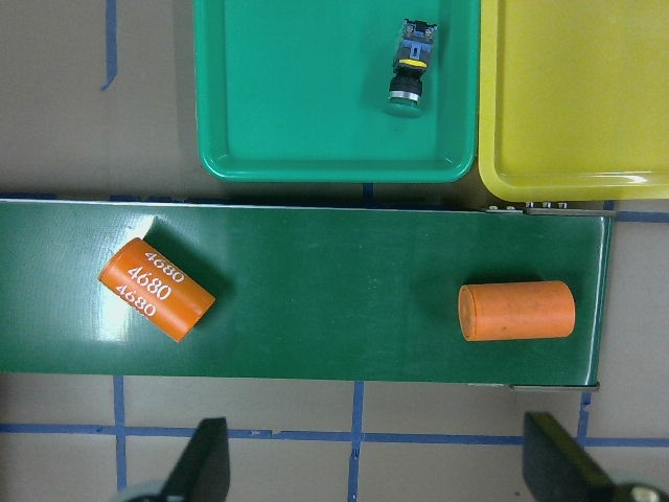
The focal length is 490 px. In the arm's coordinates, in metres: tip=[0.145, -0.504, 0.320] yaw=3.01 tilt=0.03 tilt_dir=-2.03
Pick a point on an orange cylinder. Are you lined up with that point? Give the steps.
Orange cylinder: at (138, 272)
Where the gripper would land: (348, 295)
Gap right in the image: about -0.169 m
Gap up in the image: about 0.027 m
Image right, in the arm's axes = (cos(yaw), sin(yaw)) = (cos(3.01), sin(3.01)) = (-0.991, 0.131)
Image up, in the arm's axes = (-sin(yaw), cos(yaw)) = (-0.131, -0.991)
Move = gap right * image right + gap up * image up = -0.169 * (-0.991, 0.131) + 0.027 * (-0.131, -0.991) = (0.164, -0.049) m
Goal = tip + move = (0.145, -0.504) + (0.164, -0.049) = (0.309, -0.553) m
Distance to move = sqrt(0.164^2 + (-0.049)^2) = 0.171 m
Lined up (within 0.02 m)? 0.171 >= 0.02, so no
